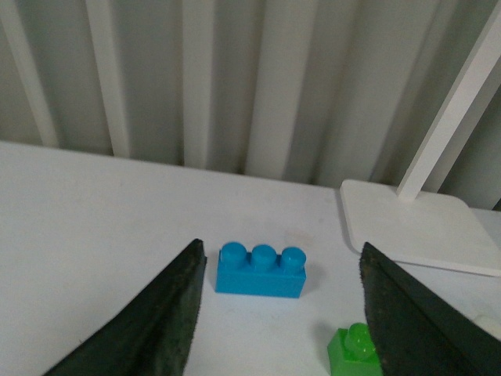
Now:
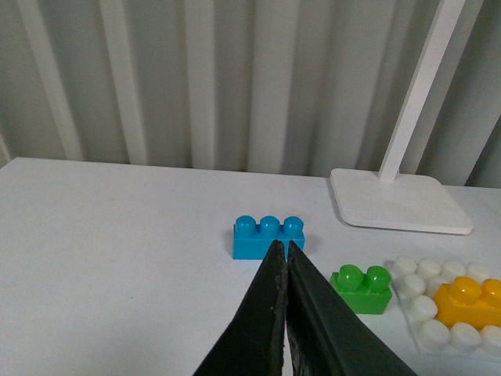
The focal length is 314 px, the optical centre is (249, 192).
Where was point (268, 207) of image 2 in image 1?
[265, 222]
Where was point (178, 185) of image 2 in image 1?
[161, 186]
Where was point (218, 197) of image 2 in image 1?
[206, 205]
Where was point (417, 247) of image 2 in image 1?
[441, 289]
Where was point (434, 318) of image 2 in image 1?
out of view
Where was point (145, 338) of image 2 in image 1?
out of view
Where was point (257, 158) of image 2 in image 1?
[257, 160]
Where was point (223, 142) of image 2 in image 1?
[219, 138]
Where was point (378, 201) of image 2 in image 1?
[396, 226]
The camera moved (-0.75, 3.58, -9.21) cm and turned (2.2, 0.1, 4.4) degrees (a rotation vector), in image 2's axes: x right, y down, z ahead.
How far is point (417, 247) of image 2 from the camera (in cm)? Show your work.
In image 1: (441, 289)
Lens distortion: small
With the camera's turn undone = (441, 289) rotated by (-2.2, -0.1, -4.4) degrees = (450, 287)
Shift in y = 287 - 247 = 40 px
Pixels from centre = 287 - 192 = 95 px
Depth = (focal length * move down - pixels from centre * move ahead) / shift = (314 * 3.58 - 95 * (-9.21)) / 40 = (1124.12 - (-874.95)) / 40 = 1999.07 / 40 = 50.0 cm
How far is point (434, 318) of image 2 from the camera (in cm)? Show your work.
In image 1: out of view, so can't triangulate
Depth by eye: about 35.8 cm
